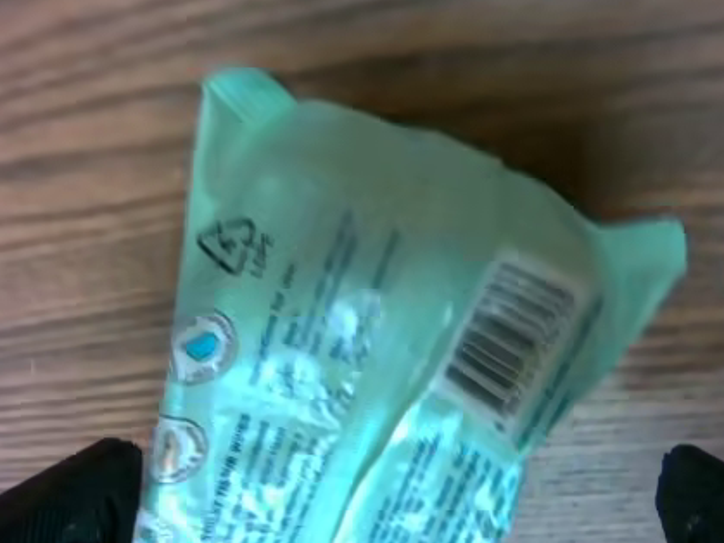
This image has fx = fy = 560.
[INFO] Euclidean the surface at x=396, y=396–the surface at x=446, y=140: 41 mm
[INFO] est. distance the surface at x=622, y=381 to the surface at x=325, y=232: 69 mm
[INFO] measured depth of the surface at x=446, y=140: 90 mm
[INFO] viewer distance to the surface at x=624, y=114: 90 mm
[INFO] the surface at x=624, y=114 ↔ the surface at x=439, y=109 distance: 31 mm
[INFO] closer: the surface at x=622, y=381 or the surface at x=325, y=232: the surface at x=325, y=232
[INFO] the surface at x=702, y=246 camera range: 95 mm
